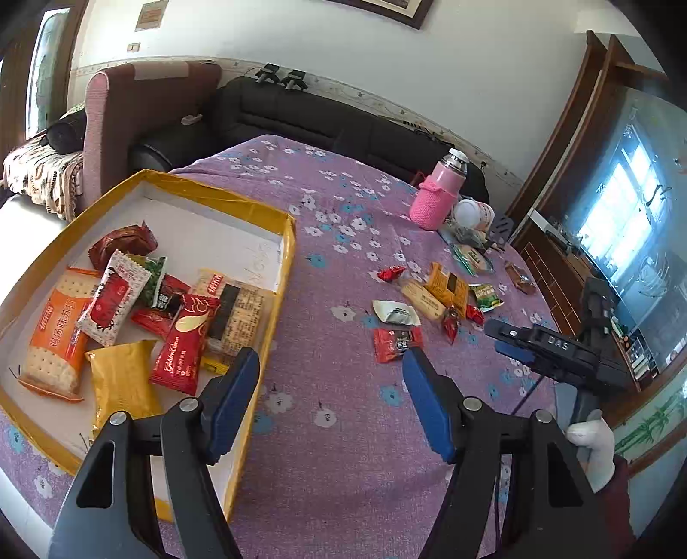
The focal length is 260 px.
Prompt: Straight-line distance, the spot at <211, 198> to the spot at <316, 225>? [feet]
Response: 0.5 ft.

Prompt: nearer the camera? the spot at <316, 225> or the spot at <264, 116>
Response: The spot at <316, 225>.

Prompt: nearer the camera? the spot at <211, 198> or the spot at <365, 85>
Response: The spot at <211, 198>.

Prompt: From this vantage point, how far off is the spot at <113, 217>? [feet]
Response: 0.8 ft.

